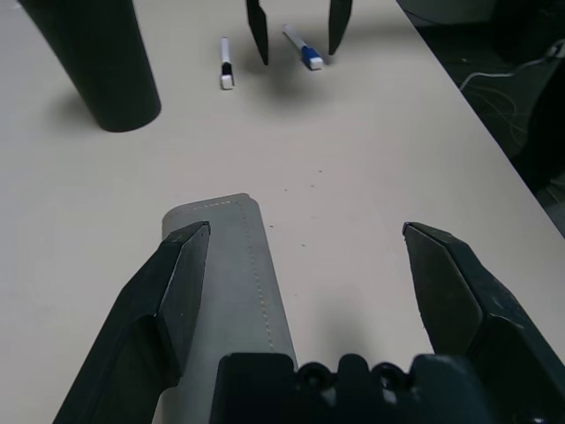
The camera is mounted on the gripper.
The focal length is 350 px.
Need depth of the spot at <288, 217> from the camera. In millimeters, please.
224 mm
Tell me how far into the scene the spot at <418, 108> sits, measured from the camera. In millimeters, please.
295 mm
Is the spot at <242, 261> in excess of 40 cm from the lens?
No
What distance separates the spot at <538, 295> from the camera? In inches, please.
6.9 in
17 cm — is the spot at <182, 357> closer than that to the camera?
Yes
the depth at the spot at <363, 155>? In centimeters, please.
26.0 cm
